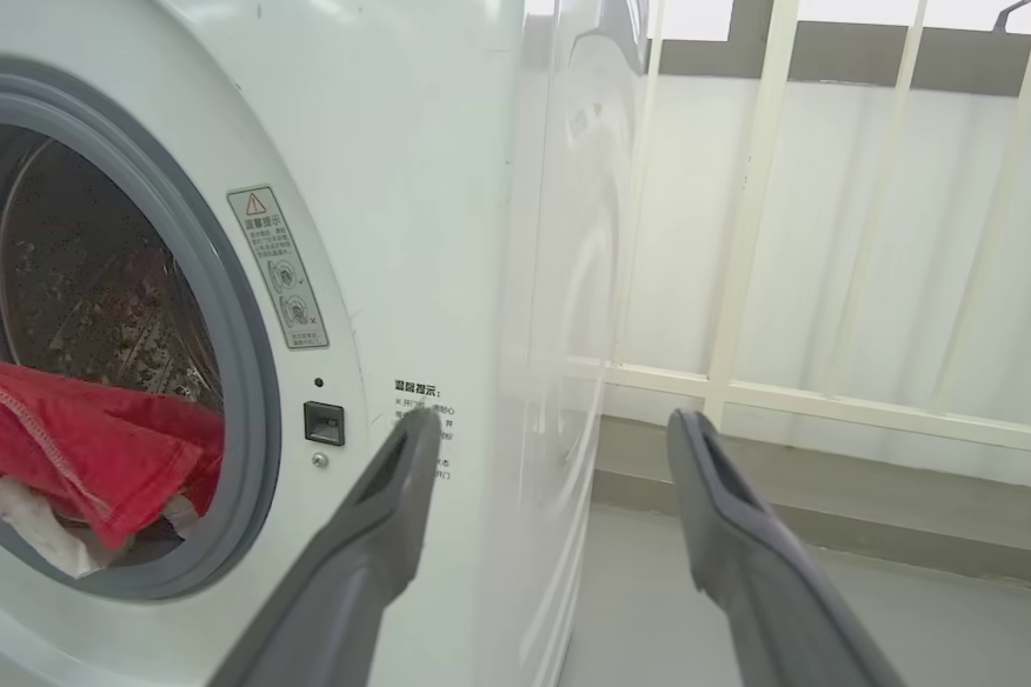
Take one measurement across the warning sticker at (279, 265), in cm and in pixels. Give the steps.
True span ≈ 8.3 cm
Endpoints: (248, 188), (312, 347)
Apparent span = √((312 − 248)² + (347 − 188)²) = 171 px
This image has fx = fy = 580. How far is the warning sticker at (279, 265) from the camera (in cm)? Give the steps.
Distance = focal length × true span / apparent span = 580 × 8.3 / 171 = 28.2 cm
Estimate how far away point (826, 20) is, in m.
0.979
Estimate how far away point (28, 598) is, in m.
0.413
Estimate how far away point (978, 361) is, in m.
1.060
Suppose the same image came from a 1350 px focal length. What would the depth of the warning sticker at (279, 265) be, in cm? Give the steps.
Distance = focal length × true span / apparent span = 1350 × 8.3 / 171 = 65.5 cm
